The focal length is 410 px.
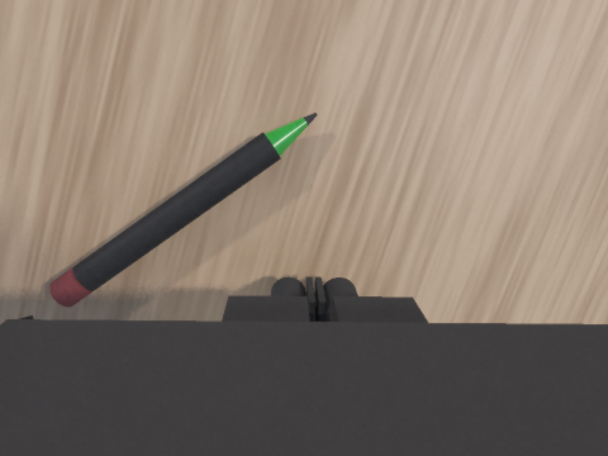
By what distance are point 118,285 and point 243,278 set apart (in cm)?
4.3

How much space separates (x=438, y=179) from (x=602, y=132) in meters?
0.062

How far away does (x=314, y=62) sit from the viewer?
0.444ft

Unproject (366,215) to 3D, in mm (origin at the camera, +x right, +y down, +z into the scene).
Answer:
(22, -4, 148)

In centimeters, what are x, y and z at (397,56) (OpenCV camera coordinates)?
(3.1, -5.7, 13.9)

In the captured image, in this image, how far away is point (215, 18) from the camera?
128 mm

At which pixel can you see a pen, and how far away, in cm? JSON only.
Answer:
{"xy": [175, 213], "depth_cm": 12.7}

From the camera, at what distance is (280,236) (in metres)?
0.144

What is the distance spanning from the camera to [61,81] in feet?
0.406

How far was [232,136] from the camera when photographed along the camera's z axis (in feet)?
0.444

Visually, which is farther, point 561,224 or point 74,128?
point 561,224

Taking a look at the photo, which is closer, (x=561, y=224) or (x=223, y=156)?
(x=223, y=156)

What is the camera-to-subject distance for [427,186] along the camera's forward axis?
0.490 ft

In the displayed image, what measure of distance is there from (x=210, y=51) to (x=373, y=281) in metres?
0.096

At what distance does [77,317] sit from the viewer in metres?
0.138

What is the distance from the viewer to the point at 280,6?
5.14 inches

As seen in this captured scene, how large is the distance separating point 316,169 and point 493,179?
0.064 meters
